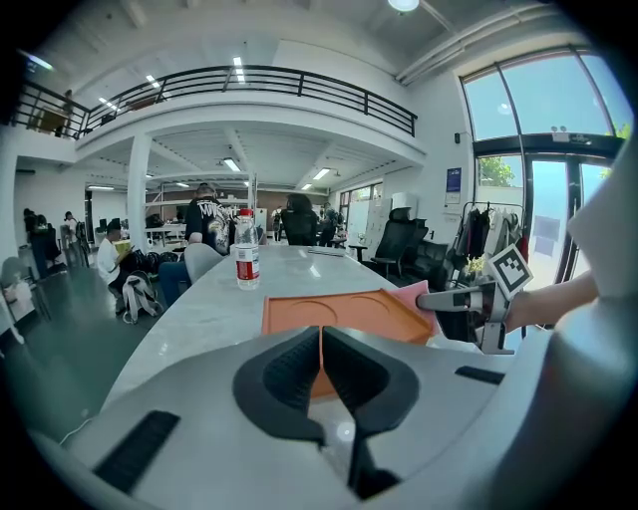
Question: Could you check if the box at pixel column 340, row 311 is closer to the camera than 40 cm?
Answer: yep

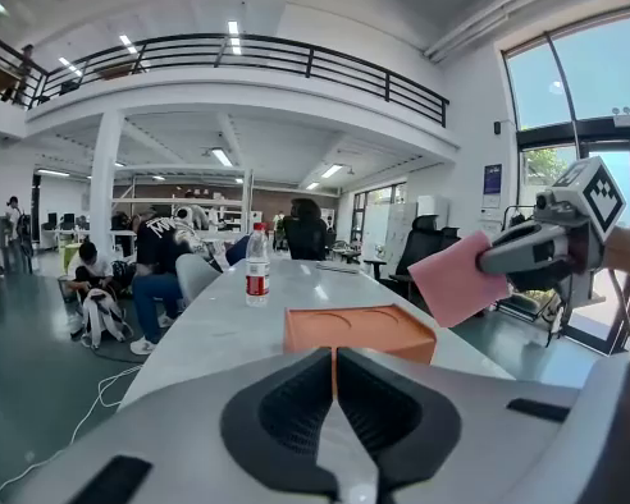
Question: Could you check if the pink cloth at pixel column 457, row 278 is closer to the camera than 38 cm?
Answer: yep

